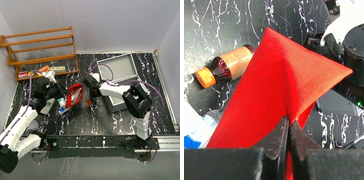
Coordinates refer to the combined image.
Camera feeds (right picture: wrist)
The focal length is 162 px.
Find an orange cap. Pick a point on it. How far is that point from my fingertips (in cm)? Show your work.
Where the fingertips would meet: at (289, 120), depth ≈ 14.9 cm
Orange cap: at (205, 77), depth ≈ 23.3 cm
Ahead = object depth − fingertip depth = 23.3 − 14.9 = 8.4 cm
Right of the fingertips ≈ -12.3 cm
Down from the fingertips ≈ -5.1 cm
Distance = √(ahead² + right² + down²) = √(8.4² + (-12.3)² + (-5.1)²) = 15.7 cm
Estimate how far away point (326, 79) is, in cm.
14.6
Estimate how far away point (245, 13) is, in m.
0.307
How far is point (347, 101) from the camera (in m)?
0.373
